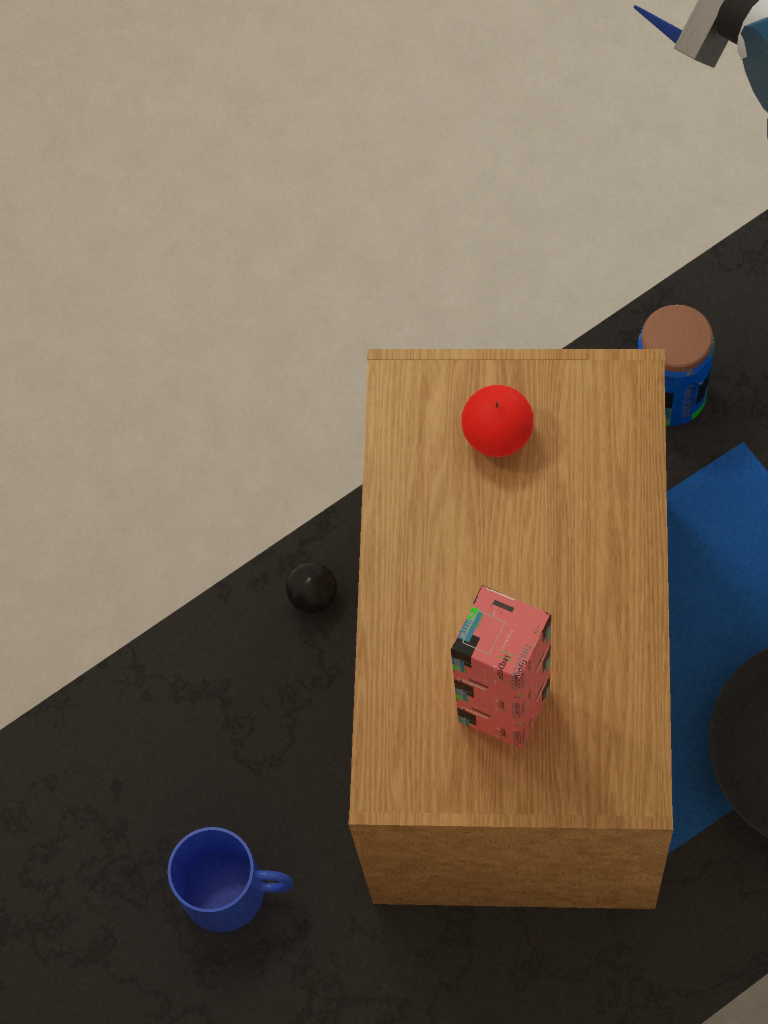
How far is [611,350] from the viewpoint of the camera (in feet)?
7.172

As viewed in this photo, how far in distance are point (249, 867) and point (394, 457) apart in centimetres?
49.4

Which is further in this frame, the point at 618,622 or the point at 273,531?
the point at 273,531

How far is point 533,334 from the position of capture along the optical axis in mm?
3503

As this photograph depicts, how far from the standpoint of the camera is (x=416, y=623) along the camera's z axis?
2089mm

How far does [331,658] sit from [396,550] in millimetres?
342

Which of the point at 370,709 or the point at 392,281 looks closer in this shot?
the point at 370,709

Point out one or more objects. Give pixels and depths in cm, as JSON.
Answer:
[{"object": "jar", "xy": [681, 358], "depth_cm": 237.6}, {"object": "mug", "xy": [220, 879], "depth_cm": 233.8}]

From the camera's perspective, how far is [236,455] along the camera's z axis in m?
3.454

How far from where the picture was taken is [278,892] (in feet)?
7.570

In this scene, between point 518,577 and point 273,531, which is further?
point 273,531

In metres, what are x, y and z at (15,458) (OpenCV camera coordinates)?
(-0.582, -0.085, 3.477)

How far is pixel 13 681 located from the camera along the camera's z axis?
333.3 cm

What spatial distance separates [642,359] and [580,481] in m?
0.145

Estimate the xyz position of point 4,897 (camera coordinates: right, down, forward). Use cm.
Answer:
(-40.5, 41.2, 235.0)

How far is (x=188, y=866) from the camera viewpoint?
2.330m

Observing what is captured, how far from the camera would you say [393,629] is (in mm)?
2088

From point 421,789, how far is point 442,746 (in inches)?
1.78
